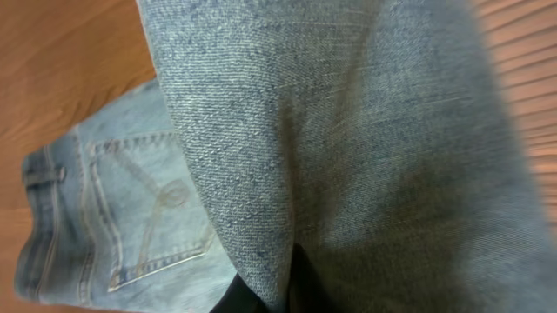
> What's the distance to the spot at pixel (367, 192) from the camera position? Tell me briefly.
178 mm, roughly.
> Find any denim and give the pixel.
(348, 130)
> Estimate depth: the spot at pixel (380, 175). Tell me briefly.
The depth is 178 mm.
